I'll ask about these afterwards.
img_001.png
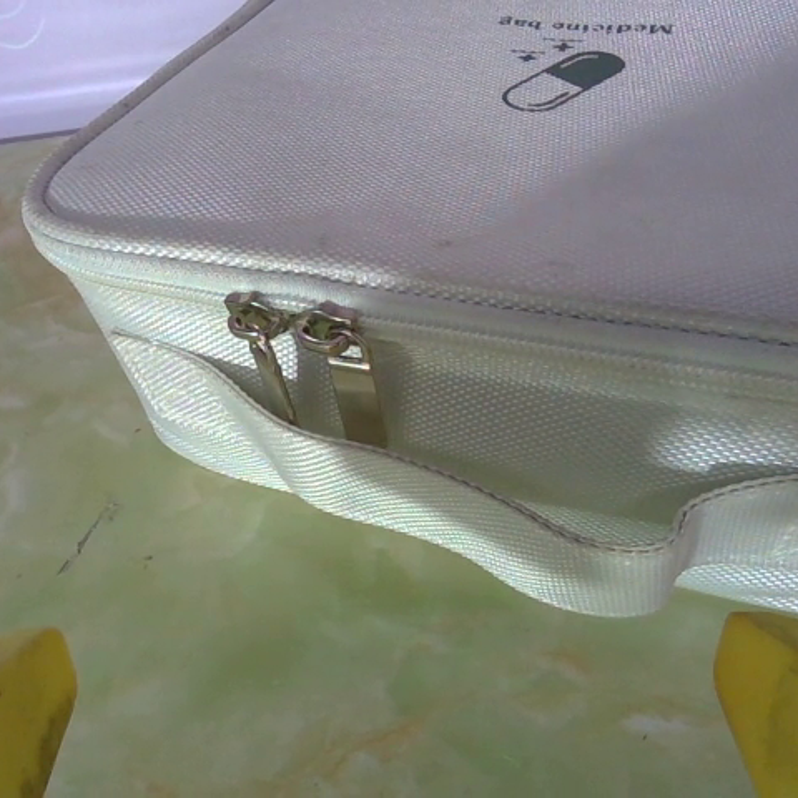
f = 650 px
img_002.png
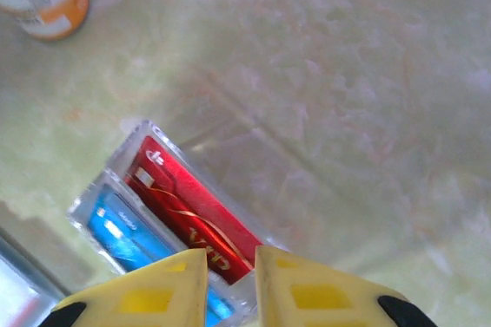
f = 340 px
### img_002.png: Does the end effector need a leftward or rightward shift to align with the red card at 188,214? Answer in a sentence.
I'd say left.

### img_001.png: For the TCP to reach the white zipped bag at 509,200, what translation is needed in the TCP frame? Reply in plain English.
1.0 inches to the right, 2.1 inches up and 2.6 inches forward to reach the white zipped bag at 509,200.

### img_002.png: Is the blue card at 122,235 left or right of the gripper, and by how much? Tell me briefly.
Estimate: 2.3 inches to the left.

